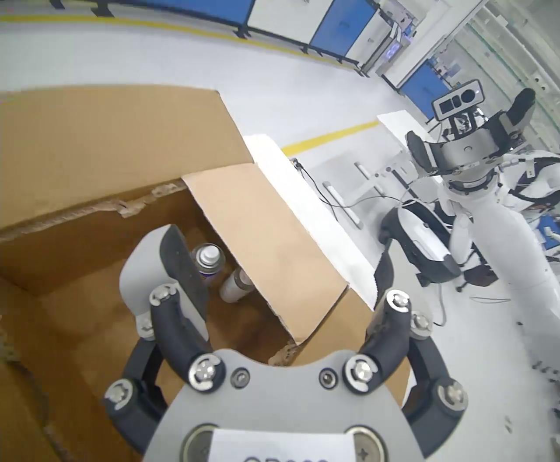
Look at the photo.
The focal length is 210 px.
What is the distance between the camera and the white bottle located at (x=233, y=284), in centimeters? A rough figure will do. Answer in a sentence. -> In this image, the depth of the white bottle located at (x=233, y=284) is roughly 29 cm.
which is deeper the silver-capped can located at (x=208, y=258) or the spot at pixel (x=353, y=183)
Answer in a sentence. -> In terms of distance to the camera, between the silver-capped can located at (x=208, y=258) and the spot at pixel (x=353, y=183) the larger belongs to the spot at pixel (x=353, y=183).
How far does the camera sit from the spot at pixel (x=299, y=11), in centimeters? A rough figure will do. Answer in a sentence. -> In camera coordinates, the spot at pixel (x=299, y=11) has a depth of 249 cm.
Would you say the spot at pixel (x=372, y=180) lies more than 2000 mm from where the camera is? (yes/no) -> No.
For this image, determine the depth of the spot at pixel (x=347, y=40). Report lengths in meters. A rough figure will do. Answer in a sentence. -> Along the camera's viewing axis, the spot at pixel (x=347, y=40) is 3.44 m out.
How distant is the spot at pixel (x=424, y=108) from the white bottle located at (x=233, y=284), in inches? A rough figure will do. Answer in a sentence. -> The estimated distance from the spot at pixel (x=424, y=108) to the white bottle located at (x=233, y=284) is 259 in.
